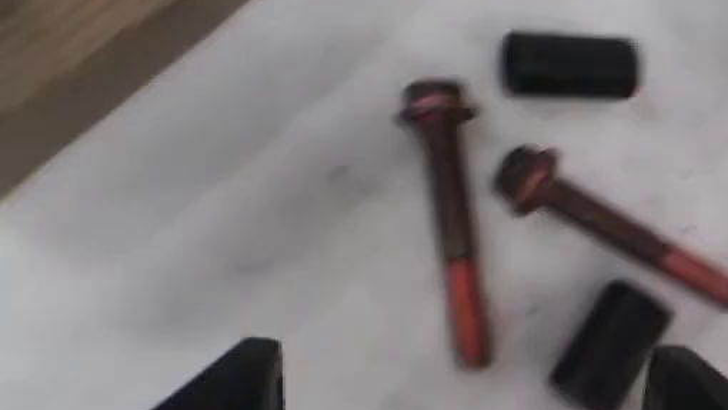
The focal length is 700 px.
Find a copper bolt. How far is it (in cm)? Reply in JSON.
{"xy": [436, 109], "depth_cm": 17.4}
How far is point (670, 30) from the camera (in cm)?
21.0
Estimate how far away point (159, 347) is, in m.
0.163
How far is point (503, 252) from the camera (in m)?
0.186
